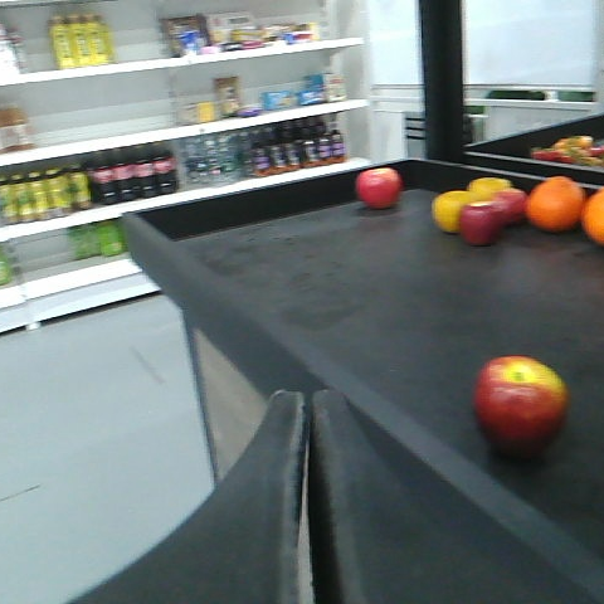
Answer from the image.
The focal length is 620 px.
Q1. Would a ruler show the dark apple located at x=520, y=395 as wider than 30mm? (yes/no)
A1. Yes.

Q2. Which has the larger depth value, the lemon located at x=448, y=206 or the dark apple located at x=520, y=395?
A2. The lemon is the farther one.

